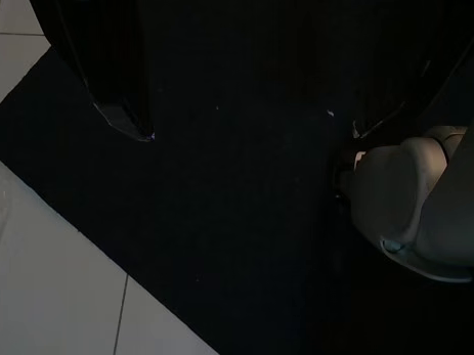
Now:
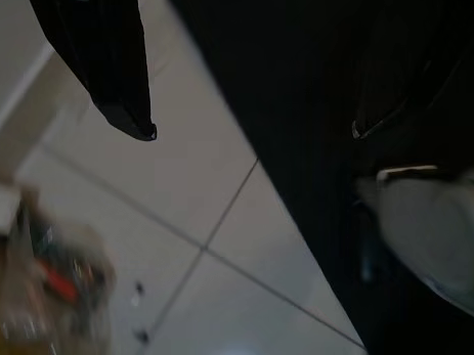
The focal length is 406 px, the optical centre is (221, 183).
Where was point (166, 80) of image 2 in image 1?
[11, 231]
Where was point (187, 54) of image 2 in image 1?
[23, 197]
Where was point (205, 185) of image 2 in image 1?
[85, 320]
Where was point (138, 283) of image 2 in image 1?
out of view
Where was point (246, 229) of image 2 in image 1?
[139, 348]
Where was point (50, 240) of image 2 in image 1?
out of view
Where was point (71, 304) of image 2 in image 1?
out of view
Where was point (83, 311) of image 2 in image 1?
out of view
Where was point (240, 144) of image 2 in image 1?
[103, 266]
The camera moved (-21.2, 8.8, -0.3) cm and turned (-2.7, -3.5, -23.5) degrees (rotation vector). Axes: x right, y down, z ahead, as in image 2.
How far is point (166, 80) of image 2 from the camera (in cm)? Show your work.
In image 1: (11, 231)
Lens distortion: small
Corrected for the turn = (11, 231) rotated by (2.7, 3.5, 23.5) degrees = (43, 131)
Parallax in x = 43 - 166 = -123 px
Pixels from centre = 43 - 221 = -178 px
Depth = (focal length * move right - pixels from centre * move ahead) / parallax = (406 * (-21.2) - (-178) * (-0.3)) / (-123) = (-8607.2 - 53.4) / (-123) = -8660.6 / (-123) = 70.4 cm
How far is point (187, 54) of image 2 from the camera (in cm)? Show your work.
In image 1: (23, 197)
Lens distortion: small
Corrected for the turn = (23, 197) rotated by (2.7, 3.5, 23.5) degrees = (66, 105)
Parallax in x = 66 - 187 = -121 px
Pixels from centre = 66 - 221 = -155 px
Depth = (focal length * move right - pixels from centre * move ahead) / parallax = (406 * (-21.2) - (-155) * (-0.3)) / (-121) = (-8607.2 - 46.5) / (-121) = -8653.7 / (-121) = 71.5 cm
